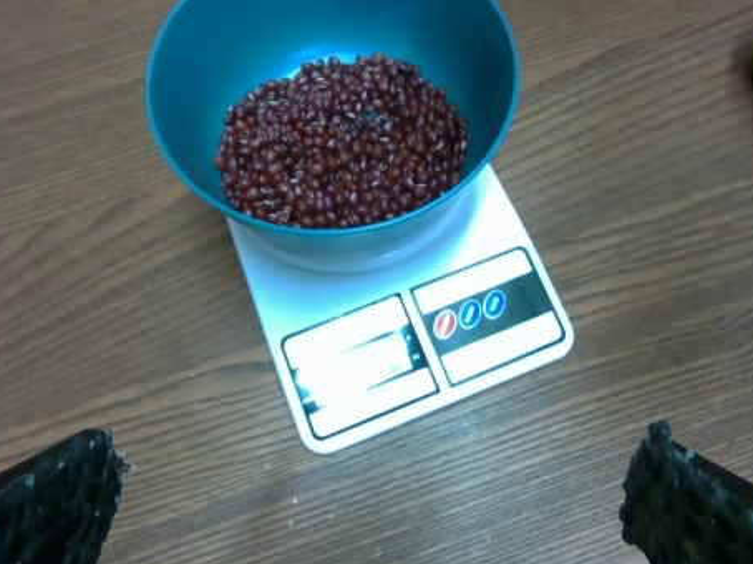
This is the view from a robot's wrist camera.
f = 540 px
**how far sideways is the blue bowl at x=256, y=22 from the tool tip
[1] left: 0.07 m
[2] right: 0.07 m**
1

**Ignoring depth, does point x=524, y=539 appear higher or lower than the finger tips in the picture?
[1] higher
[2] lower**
2

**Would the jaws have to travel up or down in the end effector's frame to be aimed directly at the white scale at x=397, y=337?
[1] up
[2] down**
2

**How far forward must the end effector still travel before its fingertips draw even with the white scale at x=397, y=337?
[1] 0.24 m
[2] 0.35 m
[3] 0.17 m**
3

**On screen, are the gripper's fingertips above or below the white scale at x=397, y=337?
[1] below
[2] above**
1

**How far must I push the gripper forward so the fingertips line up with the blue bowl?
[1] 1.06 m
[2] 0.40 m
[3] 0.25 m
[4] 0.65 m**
3

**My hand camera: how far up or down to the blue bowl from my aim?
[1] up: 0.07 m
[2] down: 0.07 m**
1

